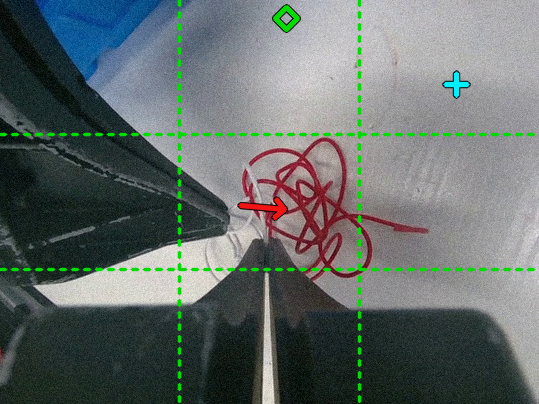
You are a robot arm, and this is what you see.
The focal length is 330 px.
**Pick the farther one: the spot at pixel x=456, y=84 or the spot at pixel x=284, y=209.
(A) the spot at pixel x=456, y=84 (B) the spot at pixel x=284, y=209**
(B)

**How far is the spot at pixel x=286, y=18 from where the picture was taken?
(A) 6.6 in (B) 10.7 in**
(A)

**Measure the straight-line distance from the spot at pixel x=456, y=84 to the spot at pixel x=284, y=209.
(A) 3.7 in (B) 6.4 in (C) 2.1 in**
(A)

